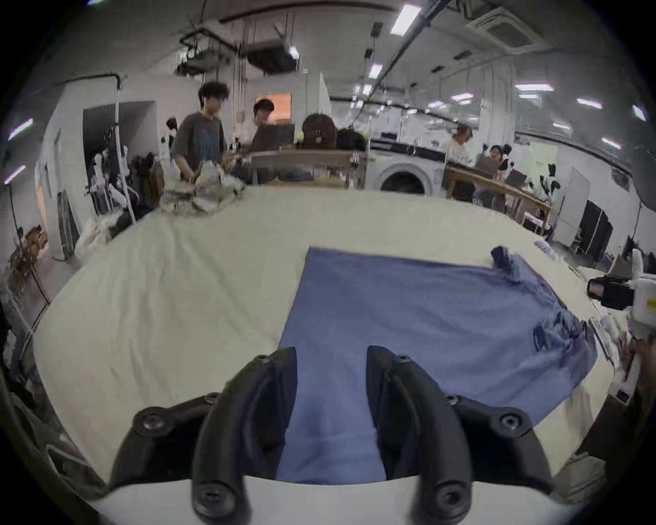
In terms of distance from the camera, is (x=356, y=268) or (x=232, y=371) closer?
(x=232, y=371)

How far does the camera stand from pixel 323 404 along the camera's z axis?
16.6cm

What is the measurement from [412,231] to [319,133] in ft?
3.200

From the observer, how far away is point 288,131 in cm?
129.8

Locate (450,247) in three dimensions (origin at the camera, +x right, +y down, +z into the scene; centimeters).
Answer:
(32.1, -4.0, 44.6)

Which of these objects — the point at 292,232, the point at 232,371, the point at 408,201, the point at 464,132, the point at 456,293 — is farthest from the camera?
the point at 464,132

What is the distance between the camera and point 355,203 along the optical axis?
699 mm

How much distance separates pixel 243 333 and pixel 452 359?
27.9 centimetres

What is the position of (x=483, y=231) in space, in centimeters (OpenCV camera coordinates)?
(58.6, -12.1, 57.6)

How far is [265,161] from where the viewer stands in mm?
1302

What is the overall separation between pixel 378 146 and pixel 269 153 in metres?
0.724

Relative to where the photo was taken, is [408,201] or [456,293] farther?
[408,201]

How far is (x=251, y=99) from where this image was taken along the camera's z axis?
13.746ft

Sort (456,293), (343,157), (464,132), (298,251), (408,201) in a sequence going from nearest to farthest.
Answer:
1. (456,293)
2. (298,251)
3. (408,201)
4. (343,157)
5. (464,132)

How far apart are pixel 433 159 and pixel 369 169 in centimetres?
48.0

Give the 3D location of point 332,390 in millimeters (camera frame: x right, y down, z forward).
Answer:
(4, 137, 180)

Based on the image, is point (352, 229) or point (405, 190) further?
point (405, 190)

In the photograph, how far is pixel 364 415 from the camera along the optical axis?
157 millimetres

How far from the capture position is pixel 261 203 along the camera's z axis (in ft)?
2.163

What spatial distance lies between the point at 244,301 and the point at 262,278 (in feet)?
0.192

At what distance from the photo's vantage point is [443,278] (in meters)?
0.338

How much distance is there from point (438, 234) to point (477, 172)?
123.2cm

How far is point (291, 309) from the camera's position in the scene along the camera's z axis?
271 mm
